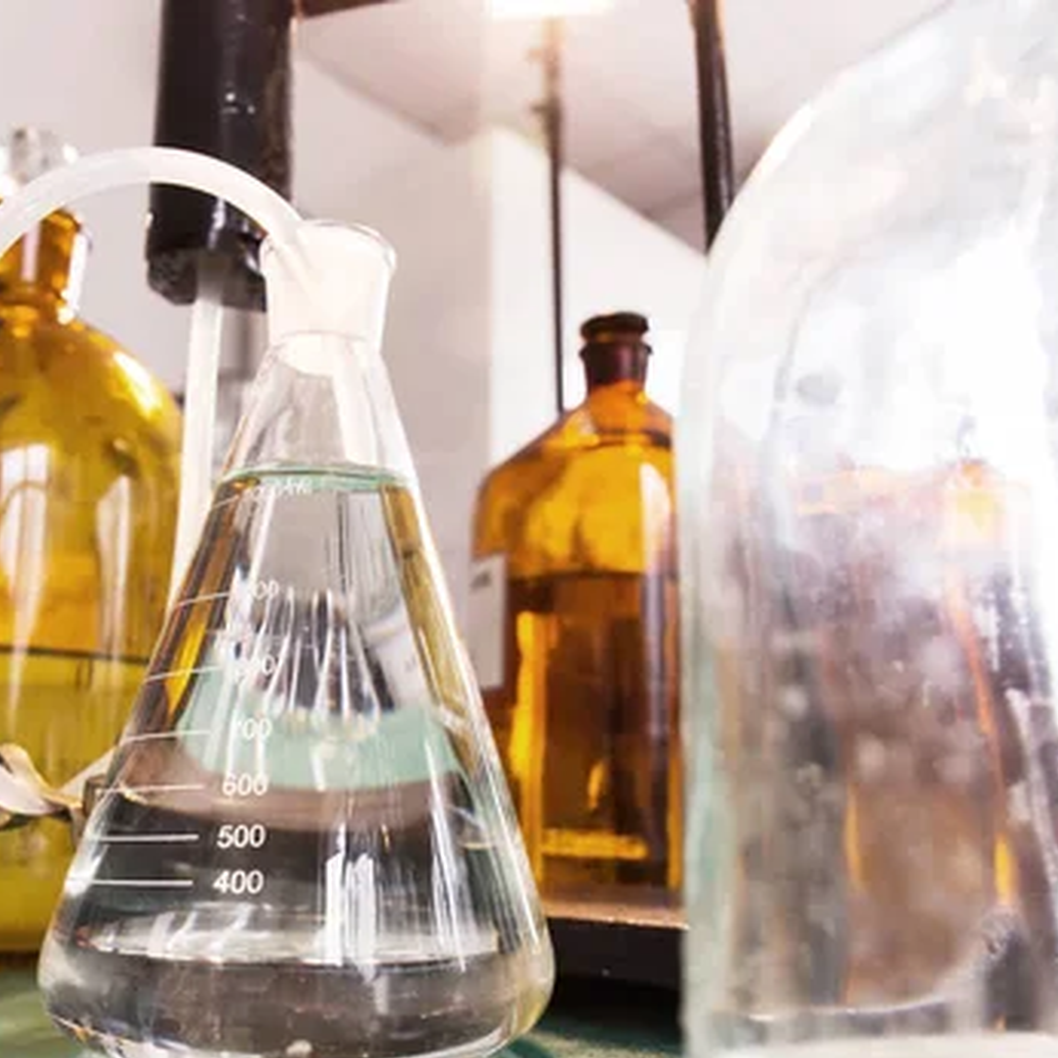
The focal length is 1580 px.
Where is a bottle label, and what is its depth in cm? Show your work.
Pixel: (487, 622)
Edge pixels: (487, 558), (487, 689)
Size in pixels = 689 - 558 = 131 px
True size ~ 5.6 cm
Distance from the camera = focal length * true size / size in pixels = 1580 * 5.6 / 131 = 67.5 cm
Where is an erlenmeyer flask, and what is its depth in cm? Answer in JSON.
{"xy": [304, 756], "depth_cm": 40.0}
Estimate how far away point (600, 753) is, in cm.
62.5
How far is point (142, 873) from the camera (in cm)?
39.6
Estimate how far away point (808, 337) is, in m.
0.382
